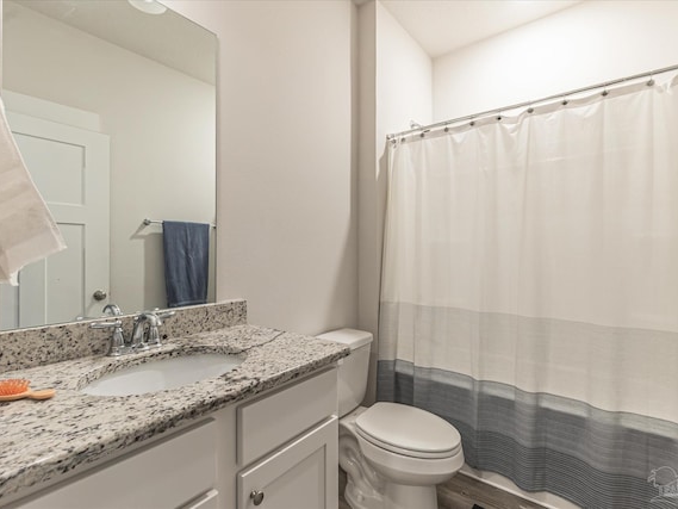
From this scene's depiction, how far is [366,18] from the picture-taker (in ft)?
6.77

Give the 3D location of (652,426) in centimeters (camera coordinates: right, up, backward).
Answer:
(120, -66, -135)

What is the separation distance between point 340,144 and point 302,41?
0.53 m

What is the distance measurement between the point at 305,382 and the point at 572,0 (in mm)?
2579

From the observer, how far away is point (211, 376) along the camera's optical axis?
1082mm

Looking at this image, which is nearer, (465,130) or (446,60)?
(465,130)

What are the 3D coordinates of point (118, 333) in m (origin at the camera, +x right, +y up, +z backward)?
(-0.65, -0.23, -1.02)

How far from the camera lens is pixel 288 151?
1.64 m

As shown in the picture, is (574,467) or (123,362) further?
(574,467)

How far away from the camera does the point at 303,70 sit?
67.5 inches

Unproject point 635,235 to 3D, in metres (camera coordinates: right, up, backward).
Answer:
(1.18, 0.08, -1.40)

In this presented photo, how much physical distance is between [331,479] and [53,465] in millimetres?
815

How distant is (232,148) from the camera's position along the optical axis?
1.39m

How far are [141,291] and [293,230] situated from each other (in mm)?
715

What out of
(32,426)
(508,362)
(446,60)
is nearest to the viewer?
(32,426)

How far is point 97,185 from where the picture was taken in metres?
1.07

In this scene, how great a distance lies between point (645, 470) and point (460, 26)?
2.51 metres

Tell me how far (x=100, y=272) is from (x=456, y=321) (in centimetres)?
157

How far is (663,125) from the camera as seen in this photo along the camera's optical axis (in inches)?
53.5

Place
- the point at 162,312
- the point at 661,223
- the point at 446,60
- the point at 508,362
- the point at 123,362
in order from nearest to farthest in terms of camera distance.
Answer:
1. the point at 123,362
2. the point at 162,312
3. the point at 661,223
4. the point at 508,362
5. the point at 446,60

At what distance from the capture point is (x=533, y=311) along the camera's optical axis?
63.3 inches

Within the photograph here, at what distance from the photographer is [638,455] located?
4.49 feet
